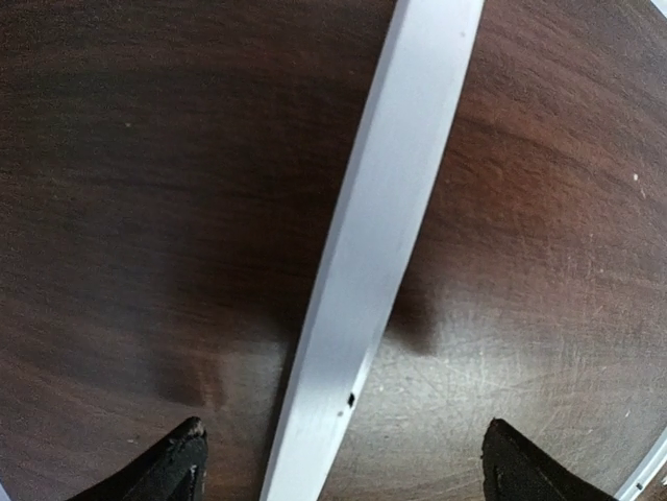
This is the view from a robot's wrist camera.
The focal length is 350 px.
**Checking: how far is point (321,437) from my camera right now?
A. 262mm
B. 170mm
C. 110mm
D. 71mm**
C

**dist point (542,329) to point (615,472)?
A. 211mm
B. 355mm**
A

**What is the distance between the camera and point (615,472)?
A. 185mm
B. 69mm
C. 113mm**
A

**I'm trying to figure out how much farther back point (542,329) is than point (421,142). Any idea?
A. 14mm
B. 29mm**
B

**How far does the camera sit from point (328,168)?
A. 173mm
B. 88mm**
B

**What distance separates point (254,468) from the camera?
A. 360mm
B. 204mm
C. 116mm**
C

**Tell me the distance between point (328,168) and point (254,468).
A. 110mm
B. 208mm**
A

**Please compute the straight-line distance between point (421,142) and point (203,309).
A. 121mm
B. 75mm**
B

